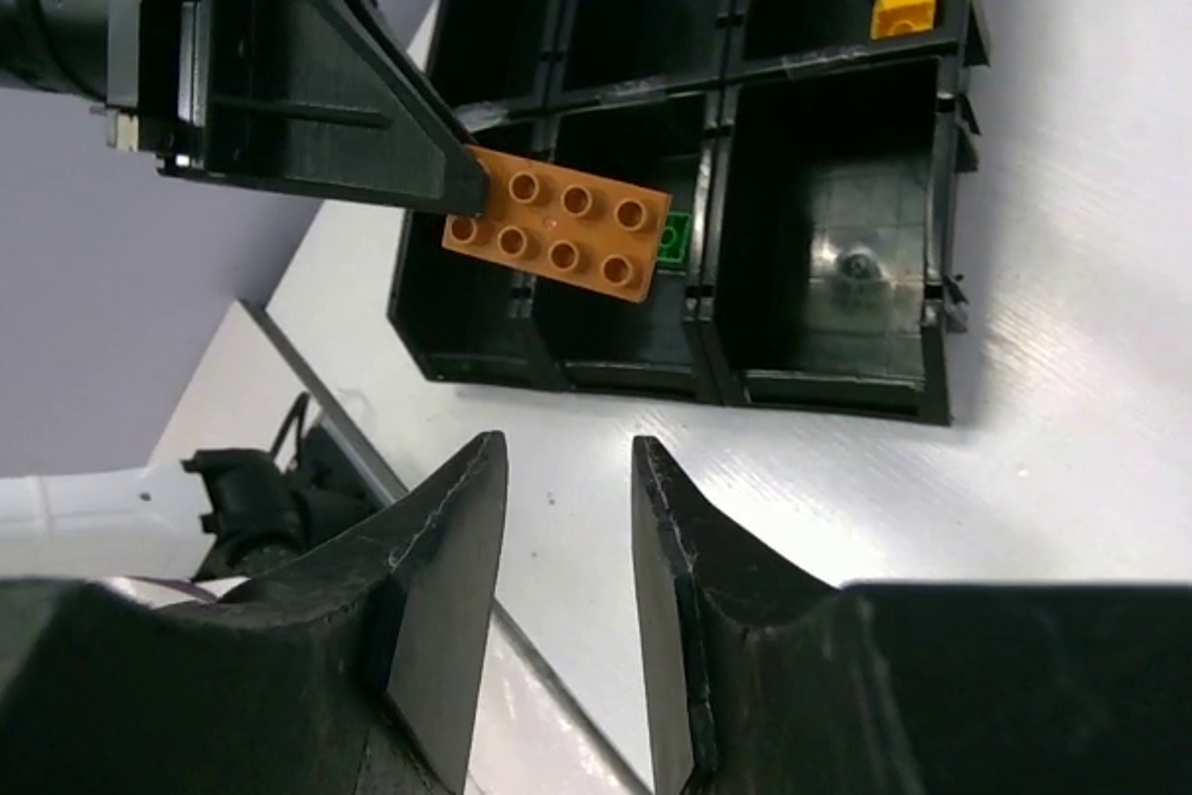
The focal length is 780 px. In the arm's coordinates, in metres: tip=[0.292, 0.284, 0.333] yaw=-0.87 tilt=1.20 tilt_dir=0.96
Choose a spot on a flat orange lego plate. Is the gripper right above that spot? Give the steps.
Flat orange lego plate: pixel (561, 229)
Going straight down, the gripper lands at: (923, 513)
Gap right in the picture ~ -0.036 m
Gap up in the picture ~ 0.071 m
Picture right, in the arm's axes = (cos(yaw), sin(yaw)) = (cos(-0.87), sin(-0.87)) = (0.645, -0.764)
Picture up, in the arm's axes = (-sin(yaw), cos(yaw)) = (0.764, 0.645)
Move = gap right * picture right + gap up * picture up = -0.036 * (0.645, -0.764) + 0.071 * (0.764, 0.645) = (0.031, 0.073) m
Target = tip + move = (0.292, 0.284) + (0.031, 0.073) = (0.323, 0.357) m
Length of the move = sqrt(0.031**2 + 0.073**2) = 0.079 m
Lined up (within 0.02 m)? 0.079 >= 0.02, so no
